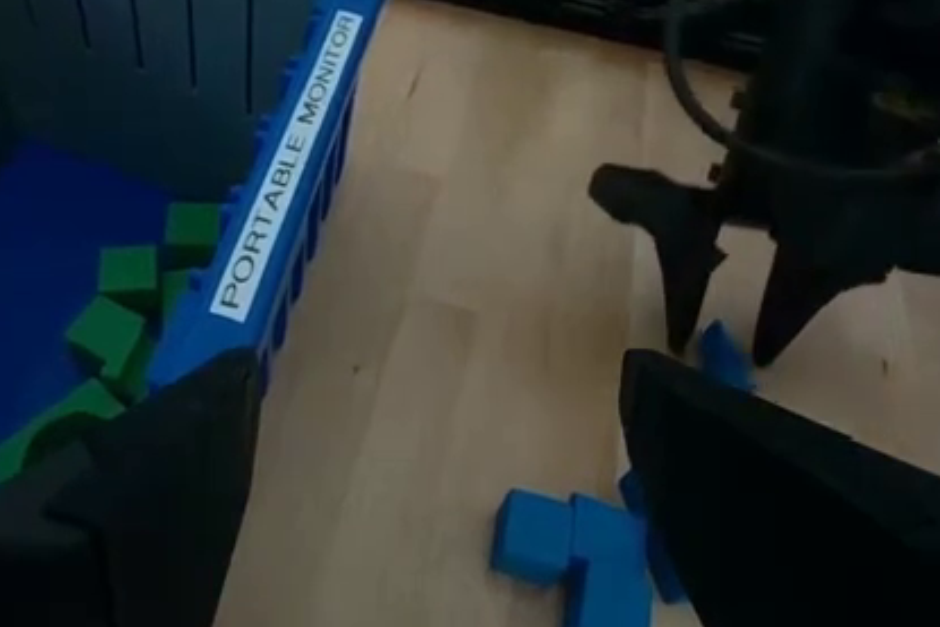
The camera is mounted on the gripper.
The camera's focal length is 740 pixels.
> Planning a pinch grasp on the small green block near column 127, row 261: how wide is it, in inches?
Around 1.2 in across.
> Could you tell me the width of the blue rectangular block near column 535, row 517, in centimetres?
Somewhere near 3.3 cm.
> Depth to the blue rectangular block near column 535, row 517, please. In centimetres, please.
It's 33.2 cm away.
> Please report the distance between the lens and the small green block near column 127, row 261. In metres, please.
Looks like 0.392 m.
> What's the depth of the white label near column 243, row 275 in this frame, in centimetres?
Maybe 19.4 cm.
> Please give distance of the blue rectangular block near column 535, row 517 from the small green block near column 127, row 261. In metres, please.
Estimated: 0.243 m.
